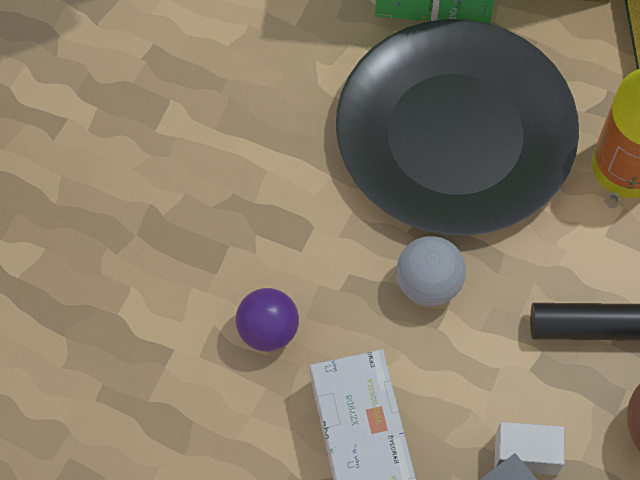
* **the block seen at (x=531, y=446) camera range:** 0.853 metres.
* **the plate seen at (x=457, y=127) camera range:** 0.971 metres.
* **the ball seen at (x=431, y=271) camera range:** 0.884 metres.
